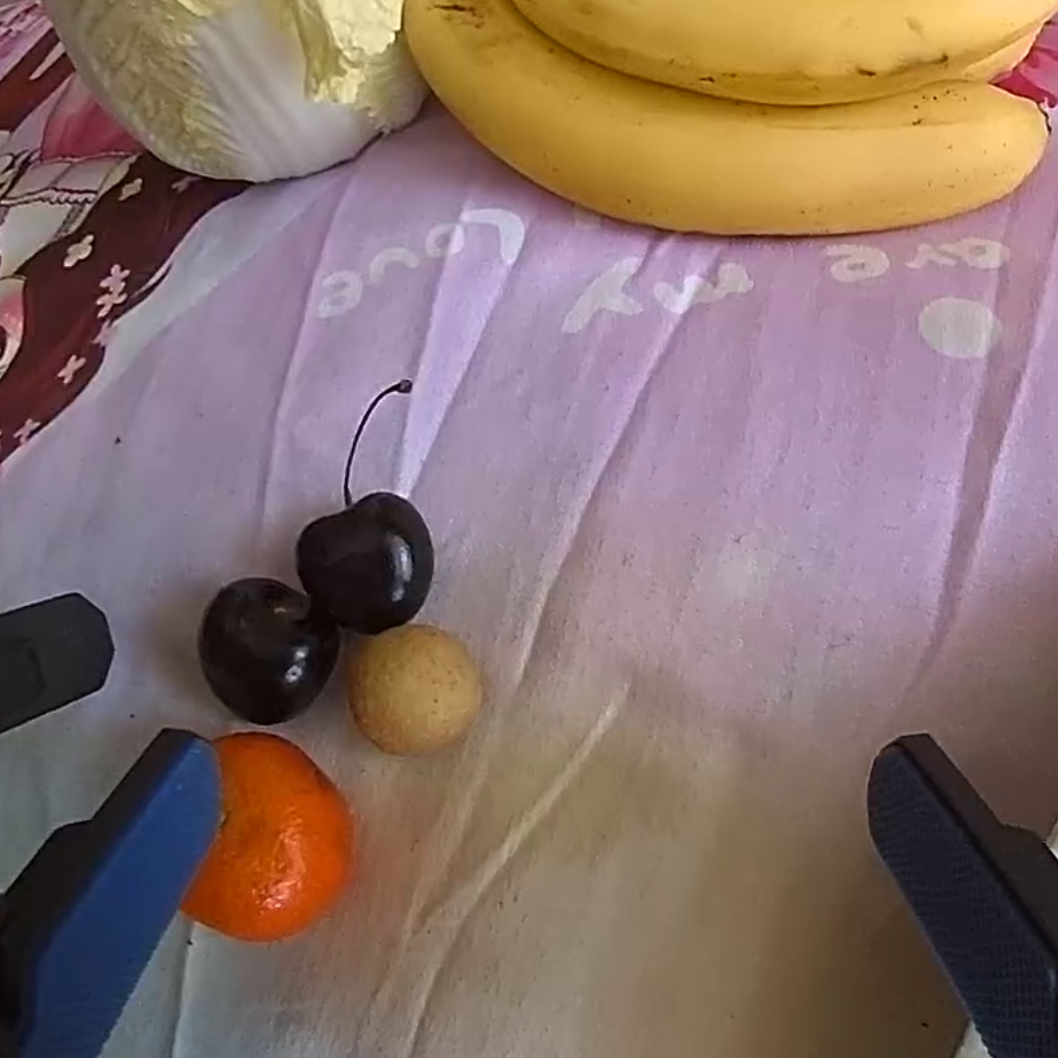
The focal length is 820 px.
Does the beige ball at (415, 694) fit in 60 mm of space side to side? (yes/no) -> yes
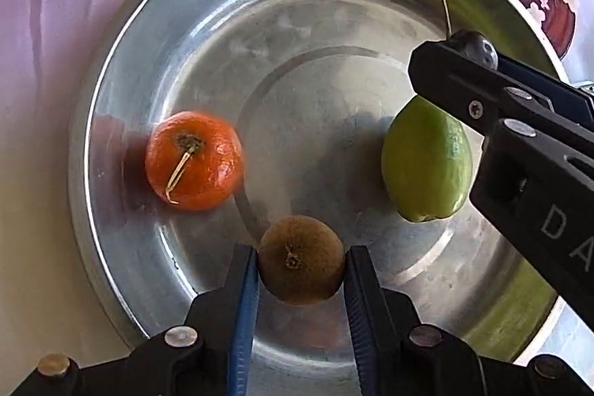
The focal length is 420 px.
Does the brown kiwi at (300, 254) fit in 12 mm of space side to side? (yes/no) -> no
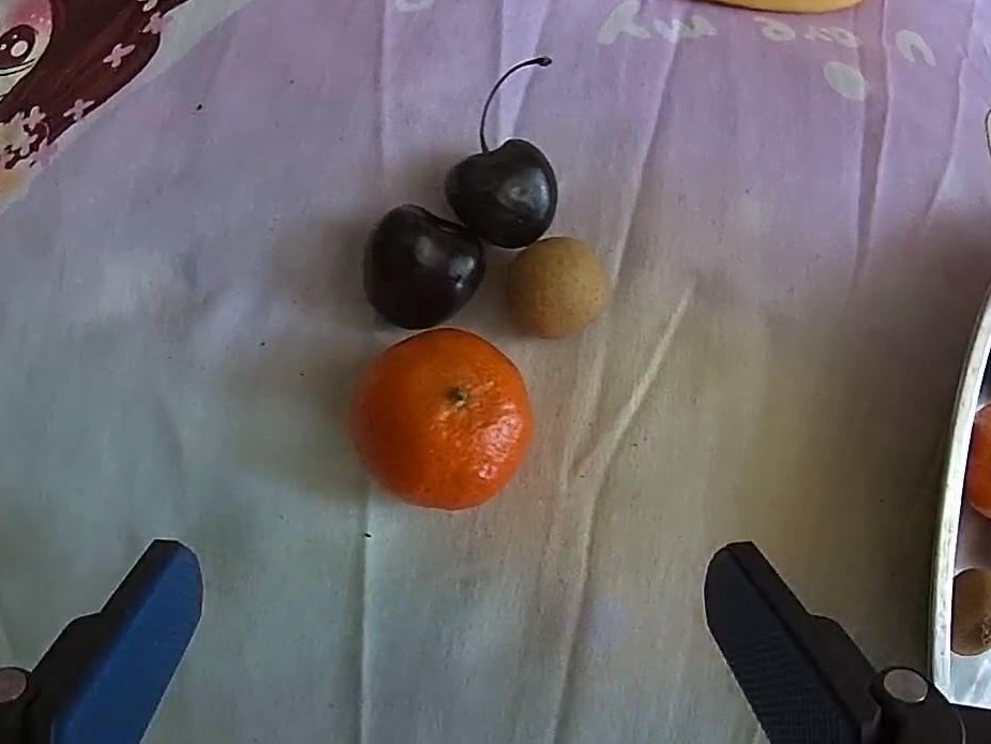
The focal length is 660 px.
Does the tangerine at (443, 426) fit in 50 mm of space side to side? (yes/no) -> yes
